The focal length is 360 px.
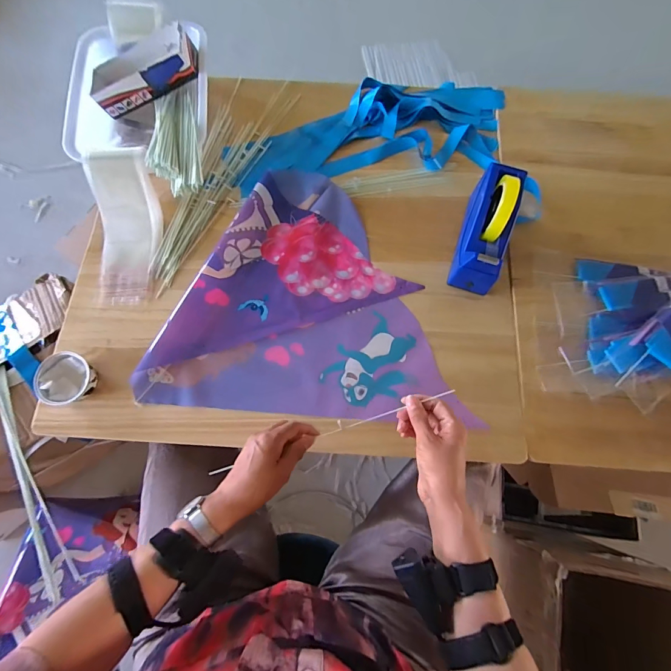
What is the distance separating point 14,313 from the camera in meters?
0.836

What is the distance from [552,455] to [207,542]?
1.755ft

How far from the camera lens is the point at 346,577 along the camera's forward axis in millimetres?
532

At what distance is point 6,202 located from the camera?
1.326 meters

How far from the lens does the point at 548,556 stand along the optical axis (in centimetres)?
60.9

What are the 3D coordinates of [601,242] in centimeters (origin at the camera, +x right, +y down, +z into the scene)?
(50.3, -17.5, 67.6)

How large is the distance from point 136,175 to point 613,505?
112.8 cm

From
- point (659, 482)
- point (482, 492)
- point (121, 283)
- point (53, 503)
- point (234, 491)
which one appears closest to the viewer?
point (234, 491)

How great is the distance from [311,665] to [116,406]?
18.31 inches

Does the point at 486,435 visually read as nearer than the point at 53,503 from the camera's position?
Yes

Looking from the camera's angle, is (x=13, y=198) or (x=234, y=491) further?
(x=13, y=198)

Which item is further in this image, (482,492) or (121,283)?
(121,283)

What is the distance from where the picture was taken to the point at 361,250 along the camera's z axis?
669mm

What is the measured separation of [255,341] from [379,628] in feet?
1.412

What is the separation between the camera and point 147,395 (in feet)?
1.906

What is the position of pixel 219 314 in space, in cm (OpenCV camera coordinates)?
(-19.8, -3.6, 61.1)

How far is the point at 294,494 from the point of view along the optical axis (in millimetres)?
1031

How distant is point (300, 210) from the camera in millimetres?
687

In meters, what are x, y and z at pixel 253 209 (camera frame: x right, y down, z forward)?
(-0.152, -0.234, 0.664)

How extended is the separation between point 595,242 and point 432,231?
1.010 ft

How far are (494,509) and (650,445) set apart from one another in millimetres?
489

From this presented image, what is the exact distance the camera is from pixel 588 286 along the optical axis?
2.032 ft

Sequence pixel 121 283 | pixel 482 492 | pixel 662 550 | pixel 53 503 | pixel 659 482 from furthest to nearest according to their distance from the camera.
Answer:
pixel 662 550 > pixel 53 503 > pixel 659 482 > pixel 121 283 > pixel 482 492
